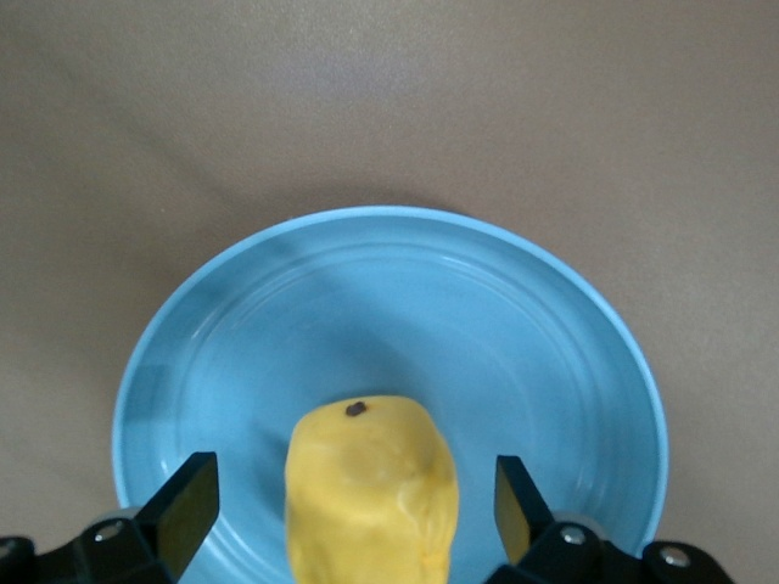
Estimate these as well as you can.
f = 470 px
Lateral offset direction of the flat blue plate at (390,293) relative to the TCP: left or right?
Right.
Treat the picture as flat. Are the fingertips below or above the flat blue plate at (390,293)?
Below.
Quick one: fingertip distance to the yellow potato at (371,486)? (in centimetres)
2.6 centimetres.
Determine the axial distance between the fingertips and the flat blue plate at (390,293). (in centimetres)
1.2 centimetres.
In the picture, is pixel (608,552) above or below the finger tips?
Below.
